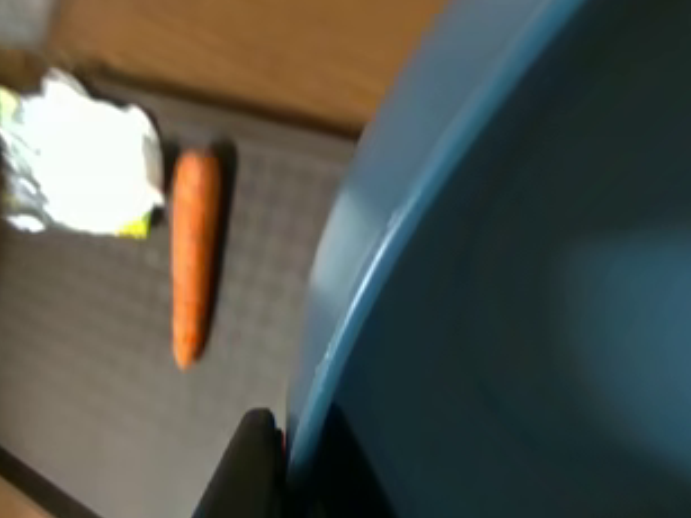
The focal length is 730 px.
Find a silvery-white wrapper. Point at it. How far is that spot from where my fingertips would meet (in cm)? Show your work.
Where the fingertips would meet: at (268, 467), depth ~ 9.5 cm
Silvery-white wrapper: at (79, 143), depth ~ 50.3 cm
Ahead = object depth - fingertip depth = 50.3 - 9.5 = 40.8 cm
Right of the fingertips ~ -13.1 cm
Down from the fingertips ~ -7.4 cm
Total distance = sqrt(ahead**2 + right**2 + down**2) = sqrt(40.8**2 + (-13.1)**2 + (-7.4)**2) = 43.5 cm
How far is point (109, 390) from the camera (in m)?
0.51
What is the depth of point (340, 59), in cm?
44.0
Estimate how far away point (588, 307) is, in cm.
13.5
